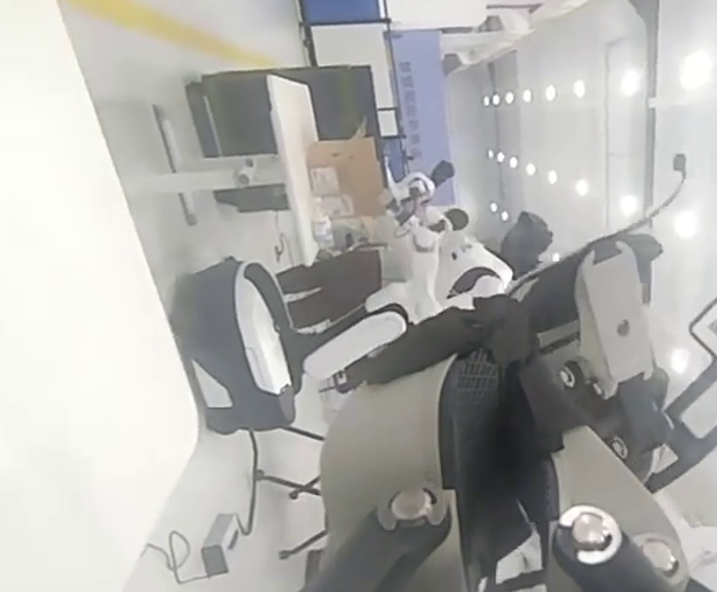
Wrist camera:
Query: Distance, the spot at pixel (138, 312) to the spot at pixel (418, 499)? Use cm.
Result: I get 66.0 cm.
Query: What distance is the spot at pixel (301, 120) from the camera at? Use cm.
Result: Roughly 257.5 cm from the viewpoint.
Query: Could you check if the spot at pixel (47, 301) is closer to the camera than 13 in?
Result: no
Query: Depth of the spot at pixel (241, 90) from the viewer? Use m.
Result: It's roughly 3.454 m from the lens.
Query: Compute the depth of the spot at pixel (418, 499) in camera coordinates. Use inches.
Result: About 3.7 in.
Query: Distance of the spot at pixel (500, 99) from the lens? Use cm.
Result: Looks like 722.3 cm.
